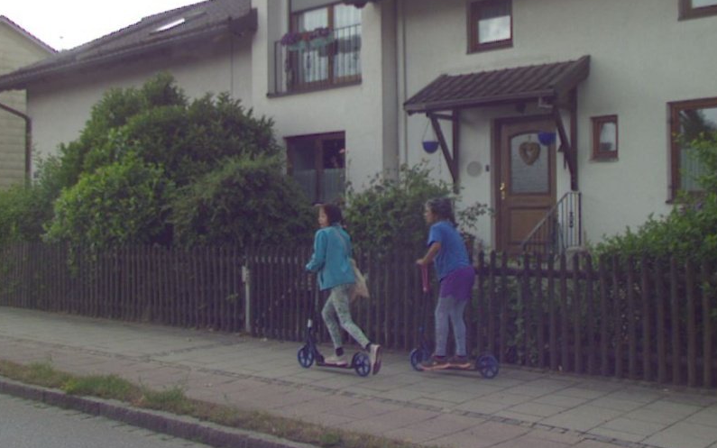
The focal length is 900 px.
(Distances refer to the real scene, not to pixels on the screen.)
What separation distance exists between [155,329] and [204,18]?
10028 mm

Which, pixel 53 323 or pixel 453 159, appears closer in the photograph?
pixel 53 323

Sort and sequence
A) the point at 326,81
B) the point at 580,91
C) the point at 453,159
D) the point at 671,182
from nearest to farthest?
the point at 671,182
the point at 580,91
the point at 453,159
the point at 326,81

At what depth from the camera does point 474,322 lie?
25.2ft

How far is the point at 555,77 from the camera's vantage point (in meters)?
12.0

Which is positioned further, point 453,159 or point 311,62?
point 311,62

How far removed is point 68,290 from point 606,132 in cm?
789

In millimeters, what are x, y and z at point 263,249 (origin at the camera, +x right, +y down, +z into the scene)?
(-1111, 286, 10456)

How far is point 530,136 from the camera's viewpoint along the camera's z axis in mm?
13117

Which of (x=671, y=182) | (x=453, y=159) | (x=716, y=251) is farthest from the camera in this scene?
(x=453, y=159)

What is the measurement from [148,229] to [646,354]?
7192 mm

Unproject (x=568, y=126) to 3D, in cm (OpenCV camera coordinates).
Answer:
(288, -131, 1252)

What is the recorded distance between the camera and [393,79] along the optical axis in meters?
14.4

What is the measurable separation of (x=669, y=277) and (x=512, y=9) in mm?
6862

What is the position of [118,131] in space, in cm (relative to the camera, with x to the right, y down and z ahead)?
(-401, -152, 1482)

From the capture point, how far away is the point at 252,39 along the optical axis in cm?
1636

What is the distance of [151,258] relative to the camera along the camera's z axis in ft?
37.7

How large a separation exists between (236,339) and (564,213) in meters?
5.00

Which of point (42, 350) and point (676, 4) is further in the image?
point (676, 4)

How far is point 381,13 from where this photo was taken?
46.7 feet

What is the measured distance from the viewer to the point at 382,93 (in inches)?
560

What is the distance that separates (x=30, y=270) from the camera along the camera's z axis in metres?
13.5

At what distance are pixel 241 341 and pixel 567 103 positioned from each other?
5587mm
